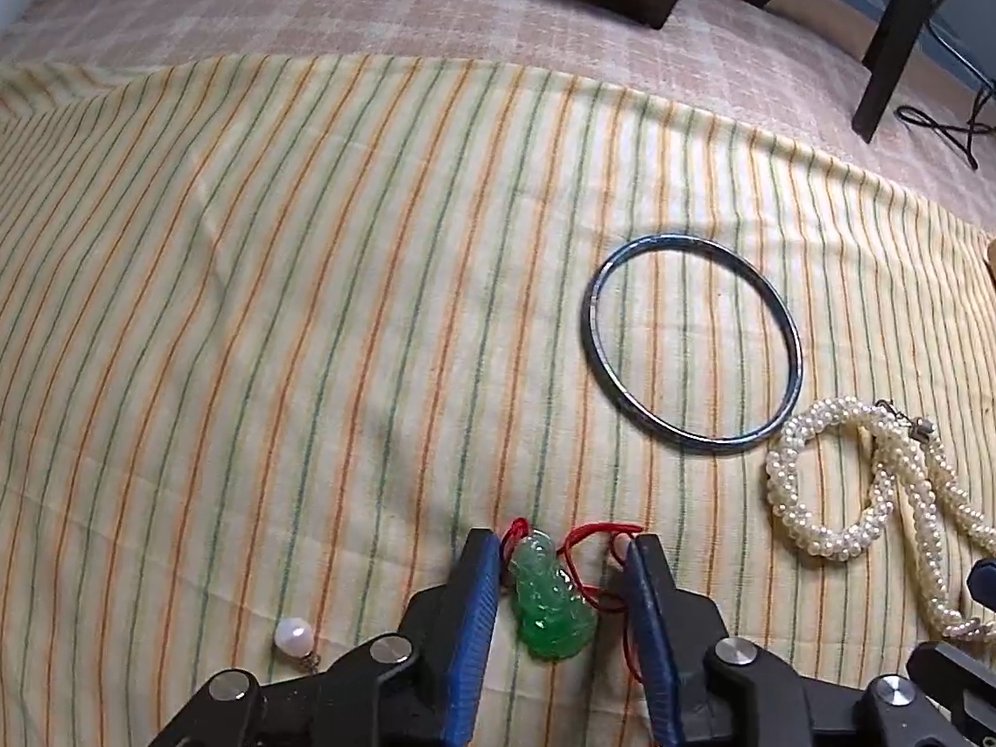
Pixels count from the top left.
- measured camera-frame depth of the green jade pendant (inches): 5
